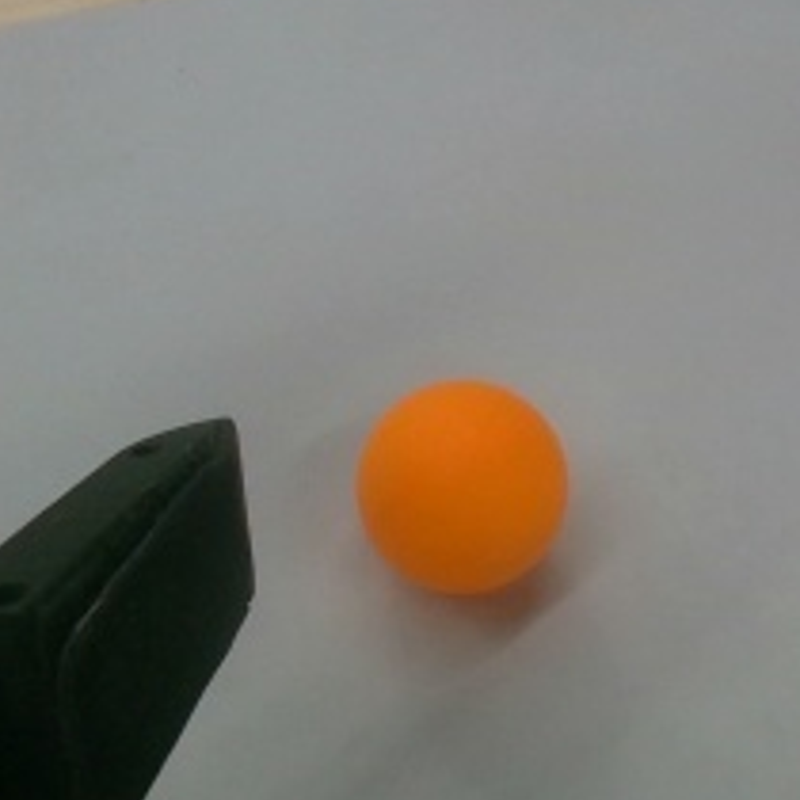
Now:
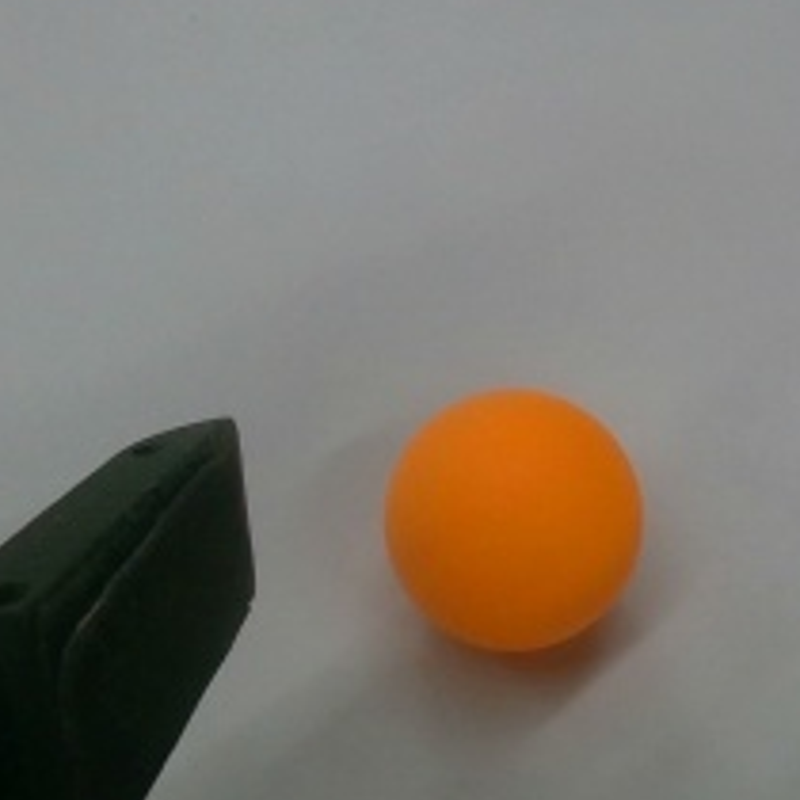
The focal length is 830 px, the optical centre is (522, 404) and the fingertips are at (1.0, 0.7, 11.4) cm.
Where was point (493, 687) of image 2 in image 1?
[445, 625]
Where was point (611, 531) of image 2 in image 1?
[545, 500]
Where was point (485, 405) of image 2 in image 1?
[439, 396]
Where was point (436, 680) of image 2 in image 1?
[399, 624]
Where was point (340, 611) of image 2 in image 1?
[319, 575]
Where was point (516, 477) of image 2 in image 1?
[464, 452]
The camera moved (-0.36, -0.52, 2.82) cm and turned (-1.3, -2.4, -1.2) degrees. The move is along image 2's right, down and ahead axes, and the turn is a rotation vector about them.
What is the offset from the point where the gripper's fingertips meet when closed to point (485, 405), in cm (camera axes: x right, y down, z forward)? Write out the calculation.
Match in image 1: (439, 396)
Lens distortion: small
Without the rotation = (439, 396) rotated by (1.3, 2.4, 1.2) degrees = (474, 376)
Disparity in y = 376 − 405 = -29 px
Pixels from centre = 376 − 404 = -28 px
Depth = (focal length × move down − pixels from centre × move ahead) / disparity = (830 × (-0.52) − (-28) × 2.82) / (-29) = (-431.6 − (-78.96)) / (-29) = -352.64 / (-29) = 12.2 cm
Right of the camera = (x − centre x) × depth / focal length = (485 − 522) × 12.2 / 830 = -0.5 cm
Down from the camera = (y − centre y) × depth / focal length = (405 − 404) × 12.2 / 830 = 0.0 cm
Offset = (right, down, depth) − fingertips = (-0.5, 0.0, 12.2) − (1.0, 0.7, 11.4) = (-1.5, -0.7, 0.8) cm
Between the fingers? maybe
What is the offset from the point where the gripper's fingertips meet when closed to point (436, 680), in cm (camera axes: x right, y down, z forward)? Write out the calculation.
Match in image 1: (399, 624)
Lens distortion: small
Without the rotation = (399, 624) rotated by (1.3, 2.4, 1.2) degrees = (431, 601)
Disparity in y = 601 − 680 = -79 px
Pixels from centre = 601 − 404 = 197 px
Depth = (focal length × move down − pixels from centre × move ahead) / disparity = (830 × (-0.52) − 197 × 2.82) / (-79) = (-431.6 − 555.54) / (-79) = -987.14 / (-79) = 12.5 cm
Right of the camera = (x − centre x) × depth / focal length = (436 − 522) × 12.5 / 830 = -1.3 cm
Down from the camera = (y − centre y) × depth / focal length = (680 − 404) × 12.5 / 830 = 4.2 cm
Offset = (right, down, depth) − fingertips = (-1.3, 4.2, 12.5) − (1.0, 0.7, 11.4) = (-2.3, 3.5, 1.1) cm
Between the fingers? no
